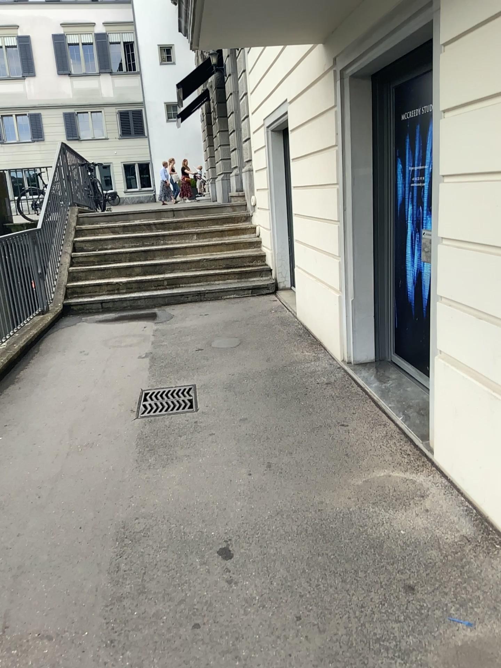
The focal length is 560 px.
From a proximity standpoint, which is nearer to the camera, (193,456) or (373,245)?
(193,456)

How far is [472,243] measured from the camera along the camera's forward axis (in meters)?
2.27

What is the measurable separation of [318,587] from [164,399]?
2.19 m

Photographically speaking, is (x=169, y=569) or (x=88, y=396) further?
(x=88, y=396)

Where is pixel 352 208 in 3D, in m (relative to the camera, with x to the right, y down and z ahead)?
(0.77, -0.88, 4.14)

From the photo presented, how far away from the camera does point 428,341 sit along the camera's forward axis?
3.67 m

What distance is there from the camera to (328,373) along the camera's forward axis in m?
4.27

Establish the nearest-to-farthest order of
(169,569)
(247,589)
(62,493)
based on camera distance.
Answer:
(247,589)
(169,569)
(62,493)

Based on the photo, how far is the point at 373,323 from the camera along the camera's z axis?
4.34m

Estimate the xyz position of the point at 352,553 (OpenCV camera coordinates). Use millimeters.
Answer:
(404, 889, 2178)

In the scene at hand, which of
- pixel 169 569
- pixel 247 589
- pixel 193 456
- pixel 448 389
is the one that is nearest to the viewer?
pixel 247 589

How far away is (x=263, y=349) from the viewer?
4.99m

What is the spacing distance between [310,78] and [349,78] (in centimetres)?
81

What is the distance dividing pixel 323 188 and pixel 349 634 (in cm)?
344

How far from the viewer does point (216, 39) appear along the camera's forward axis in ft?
13.0

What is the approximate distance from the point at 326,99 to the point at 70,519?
11.2ft

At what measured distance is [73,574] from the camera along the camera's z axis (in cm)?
218

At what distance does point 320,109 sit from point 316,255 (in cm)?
120

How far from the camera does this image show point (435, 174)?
2.43 m

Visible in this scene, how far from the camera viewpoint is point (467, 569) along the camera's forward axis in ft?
6.72

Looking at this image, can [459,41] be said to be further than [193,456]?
No

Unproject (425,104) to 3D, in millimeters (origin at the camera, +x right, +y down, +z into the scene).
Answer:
(1054, -1332, 3326)

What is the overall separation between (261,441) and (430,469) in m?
0.96
